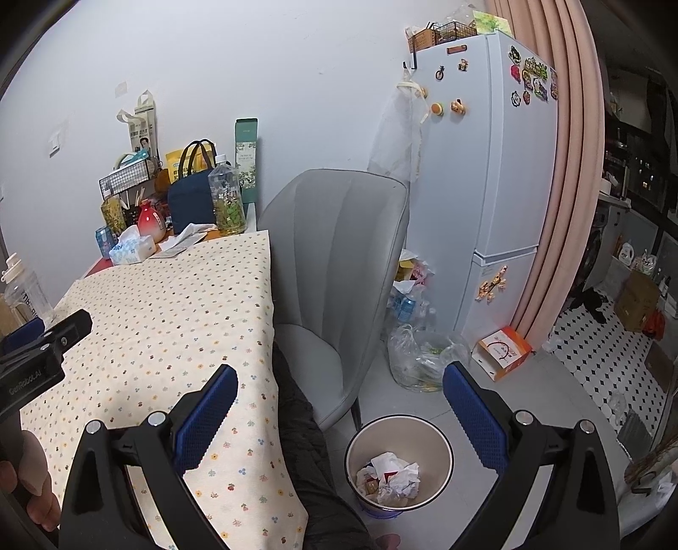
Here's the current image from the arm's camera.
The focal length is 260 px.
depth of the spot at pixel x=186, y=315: 0.394 m.
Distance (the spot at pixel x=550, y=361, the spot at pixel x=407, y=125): 1.476 m.
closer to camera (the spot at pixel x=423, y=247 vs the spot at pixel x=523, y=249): The spot at pixel x=523, y=249.
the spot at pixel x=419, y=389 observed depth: 1.059 m.
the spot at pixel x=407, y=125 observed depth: 0.997 m.
